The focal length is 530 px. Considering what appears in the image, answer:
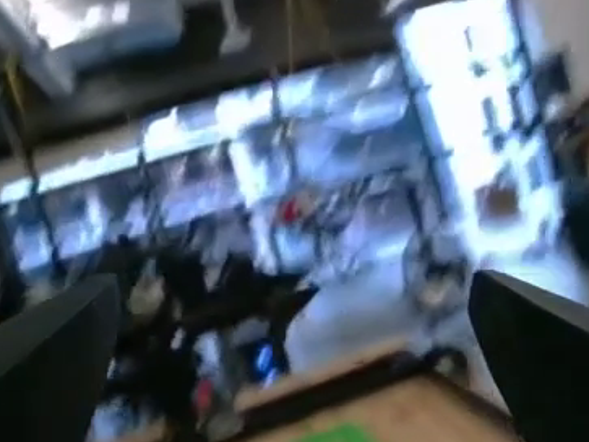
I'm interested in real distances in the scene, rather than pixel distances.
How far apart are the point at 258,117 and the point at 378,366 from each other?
8.232 ft

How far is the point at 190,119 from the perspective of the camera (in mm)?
3100

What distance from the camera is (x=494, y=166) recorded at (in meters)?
3.353

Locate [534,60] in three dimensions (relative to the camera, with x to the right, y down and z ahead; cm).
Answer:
(146.9, -98.4, 333.1)

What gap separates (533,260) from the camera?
313.6 cm

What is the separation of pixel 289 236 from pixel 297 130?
0.638m

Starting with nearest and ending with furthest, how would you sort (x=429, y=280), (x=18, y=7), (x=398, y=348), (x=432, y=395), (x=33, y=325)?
(x=33, y=325)
(x=432, y=395)
(x=398, y=348)
(x=18, y=7)
(x=429, y=280)

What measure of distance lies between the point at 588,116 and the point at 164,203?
8.062 ft

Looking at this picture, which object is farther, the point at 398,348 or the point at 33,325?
the point at 398,348

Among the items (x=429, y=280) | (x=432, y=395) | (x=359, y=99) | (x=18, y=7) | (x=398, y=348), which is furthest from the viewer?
(x=359, y=99)

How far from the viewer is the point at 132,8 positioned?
286.3cm

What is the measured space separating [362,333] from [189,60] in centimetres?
186.1

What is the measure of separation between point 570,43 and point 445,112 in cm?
84.5

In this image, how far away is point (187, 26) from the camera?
10.234 ft

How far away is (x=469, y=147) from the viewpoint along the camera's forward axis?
10.950 ft

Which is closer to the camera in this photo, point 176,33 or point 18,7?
point 18,7

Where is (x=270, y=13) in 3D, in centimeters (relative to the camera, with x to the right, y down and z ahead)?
(-15.4, -126.2, 319.9)

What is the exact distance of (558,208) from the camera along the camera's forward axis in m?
3.058

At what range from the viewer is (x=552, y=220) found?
10.389ft

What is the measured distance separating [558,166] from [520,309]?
11.257 ft

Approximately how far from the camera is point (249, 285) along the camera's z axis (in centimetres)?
77.5

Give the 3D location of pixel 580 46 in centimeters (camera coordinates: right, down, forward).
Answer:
(171.2, -105.1, 327.2)

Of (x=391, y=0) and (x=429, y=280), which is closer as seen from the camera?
(x=429, y=280)
